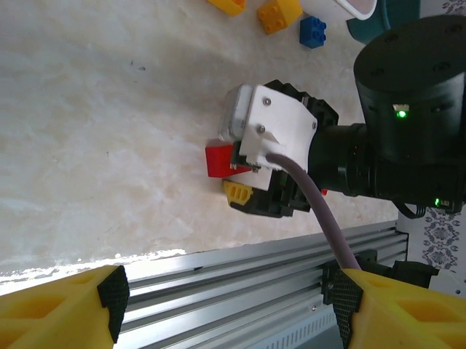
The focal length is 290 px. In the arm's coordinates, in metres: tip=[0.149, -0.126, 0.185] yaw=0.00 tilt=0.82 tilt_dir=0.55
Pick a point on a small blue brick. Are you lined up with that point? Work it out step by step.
Small blue brick: pixel (313, 38)
Spot straight below the gripper: (79, 209)
Error right in the picture: about 0.289 m
Error up in the picture: about 0.206 m
Picture right, in the arm's axes = (cos(yaw), sin(yaw)) = (cos(0.00), sin(0.00)) = (1.000, 0.000)
Picture up, in the arm's axes = (-sin(yaw), cos(yaw)) = (0.000, 1.000)
Move = error right * picture right + error up * picture up = 0.289 * (1.000, 0.000) + 0.206 * (0.000, 1.000) = (0.289, 0.206) m
Target = tip + move = (0.149, -0.126) + (0.289, 0.206) = (0.438, 0.080) m
Distance to move = sqrt(0.289^2 + 0.206^2) = 0.355 m
Lined up (within 0.02 m)? 0.355 >= 0.02, so no
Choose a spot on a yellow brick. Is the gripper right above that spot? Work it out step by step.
Yellow brick: pixel (277, 14)
Spot straight below the gripper: (79, 209)
Error right in the picture: about 0.205 m
Error up in the picture: about 0.207 m
Picture right, in the arm's axes = (cos(yaw), sin(yaw)) = (cos(0.00), sin(0.00)) = (1.000, 0.000)
Picture up, in the arm's axes = (-sin(yaw), cos(yaw)) = (0.000, 1.000)
Move = error right * picture right + error up * picture up = 0.205 * (1.000, 0.000) + 0.207 * (0.000, 1.000) = (0.205, 0.207) m
Target = tip + move = (0.149, -0.126) + (0.205, 0.207) = (0.354, 0.081) m
Distance to move = sqrt(0.205^2 + 0.207^2) = 0.291 m
Lined up (within 0.02 m)? 0.291 >= 0.02, so no
